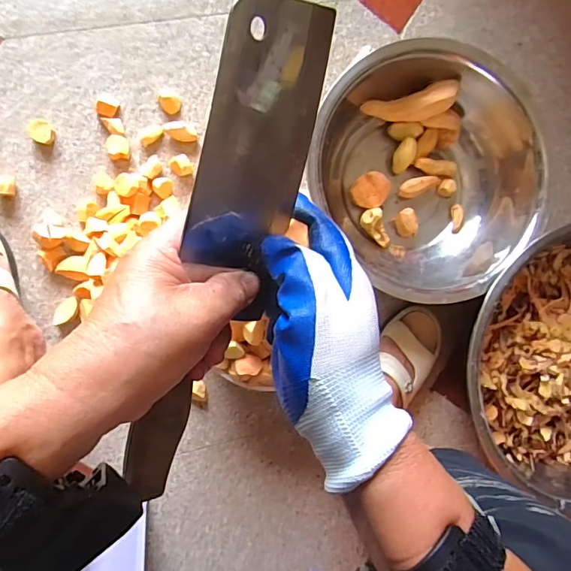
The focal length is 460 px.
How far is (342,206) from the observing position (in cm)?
70.4

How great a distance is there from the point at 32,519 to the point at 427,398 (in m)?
0.636

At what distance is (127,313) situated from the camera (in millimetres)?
203

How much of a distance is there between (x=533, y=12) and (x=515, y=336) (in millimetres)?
545

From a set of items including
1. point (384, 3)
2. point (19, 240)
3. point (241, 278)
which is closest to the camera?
point (241, 278)

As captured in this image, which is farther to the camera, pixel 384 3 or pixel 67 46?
pixel 384 3

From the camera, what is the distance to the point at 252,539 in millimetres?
690

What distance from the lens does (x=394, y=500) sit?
0.217m

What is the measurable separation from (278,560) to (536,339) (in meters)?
0.517

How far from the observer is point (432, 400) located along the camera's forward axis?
724 mm

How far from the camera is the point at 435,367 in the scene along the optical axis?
71.9cm

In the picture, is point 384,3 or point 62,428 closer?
point 62,428

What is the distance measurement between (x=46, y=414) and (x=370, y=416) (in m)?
0.145

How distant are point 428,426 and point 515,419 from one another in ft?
0.422

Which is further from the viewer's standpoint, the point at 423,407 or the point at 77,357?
the point at 423,407

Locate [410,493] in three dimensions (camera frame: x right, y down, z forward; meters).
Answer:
(0.059, 0.098, 0.217)

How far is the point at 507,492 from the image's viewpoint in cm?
32.9

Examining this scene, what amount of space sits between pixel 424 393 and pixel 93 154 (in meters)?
0.606

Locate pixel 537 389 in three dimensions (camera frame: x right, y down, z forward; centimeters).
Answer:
(37.7, 15.6, 69.0)

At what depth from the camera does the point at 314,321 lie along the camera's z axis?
225mm

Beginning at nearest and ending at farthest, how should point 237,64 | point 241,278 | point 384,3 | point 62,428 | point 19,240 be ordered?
point 62,428 → point 237,64 → point 241,278 → point 19,240 → point 384,3

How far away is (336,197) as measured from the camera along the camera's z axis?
70.0cm

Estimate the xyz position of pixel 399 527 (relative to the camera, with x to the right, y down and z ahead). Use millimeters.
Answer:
(53, 112, 215)
